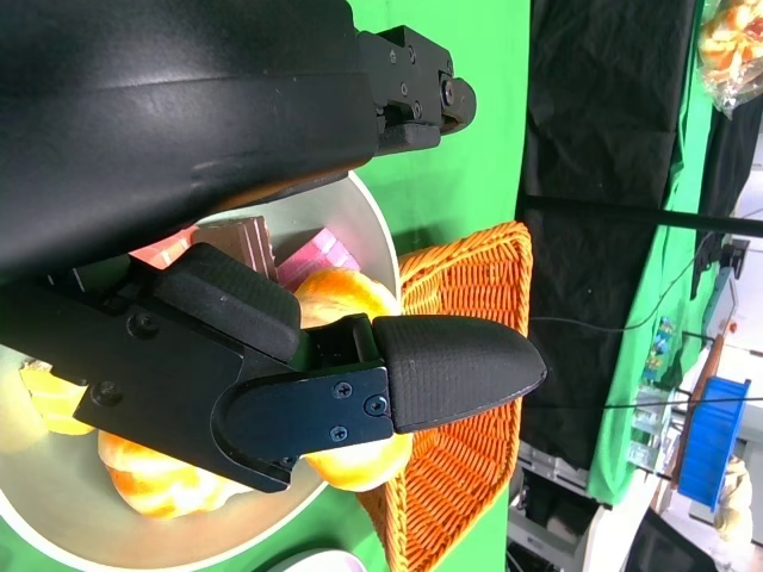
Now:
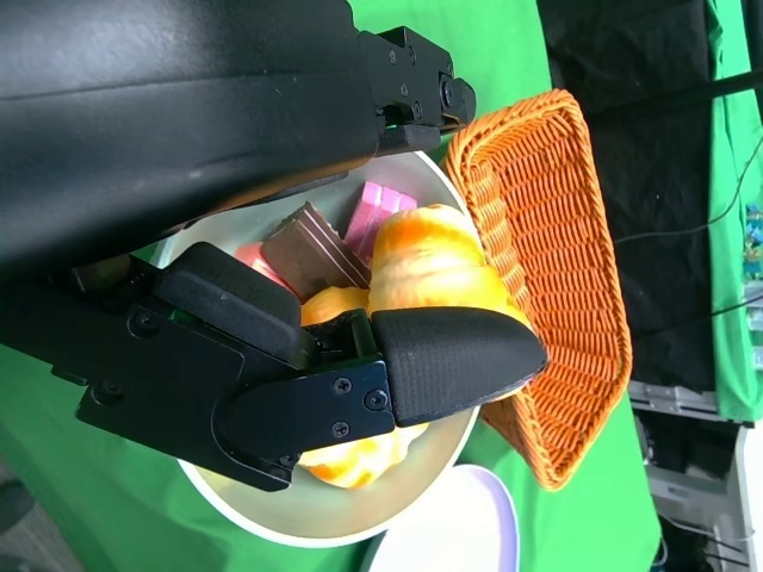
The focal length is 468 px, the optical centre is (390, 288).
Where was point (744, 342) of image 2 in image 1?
[624, 437]
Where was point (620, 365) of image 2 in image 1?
[502, 471]
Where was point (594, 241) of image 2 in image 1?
hidden
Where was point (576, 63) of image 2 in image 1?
[553, 147]
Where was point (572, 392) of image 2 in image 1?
[452, 488]
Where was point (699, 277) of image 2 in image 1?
[603, 371]
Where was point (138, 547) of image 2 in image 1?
out of view
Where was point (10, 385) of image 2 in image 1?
out of view
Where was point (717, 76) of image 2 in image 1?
[667, 206]
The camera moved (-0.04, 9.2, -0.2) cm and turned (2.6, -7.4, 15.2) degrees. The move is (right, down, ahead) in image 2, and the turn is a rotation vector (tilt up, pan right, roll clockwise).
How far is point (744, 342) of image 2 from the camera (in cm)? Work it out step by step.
In image 1: (624, 437)
Lens distortion: small
Without the rotation = (624, 437) rotated by (-2.6, 7.4, -15.2) degrees = (747, 392)
Parallax in y = 392 − 342 = 50 px
Pixels from centre = 392 − 288 = 104 px
Depth = (focal length × move down − pixels from centre × move ahead) / parallax = (468 × 9.2 − 104 × (-0.2)) / 50 = (4305.6 − (-20.8)) / 50 = 4326.4 / 50 = 86.5 cm
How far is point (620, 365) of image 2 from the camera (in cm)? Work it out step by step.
In image 1: (502, 471)
Lens distortion: small
Without the rotation = (502, 471) rotated by (-2.6, 7.4, -15.2) degrees = (621, 458)
Parallax in y = 458 − 365 = 93 px
Pixels from centre = 458 − 288 = 170 px
Depth = (focal length × move down − pixels from centre × move ahead) / parallax = (468 × 9.2 − 170 × (-0.2)) / 93 = (4305.6 − (-34)) / 93 = 4339.6 / 93 = 46.7 cm
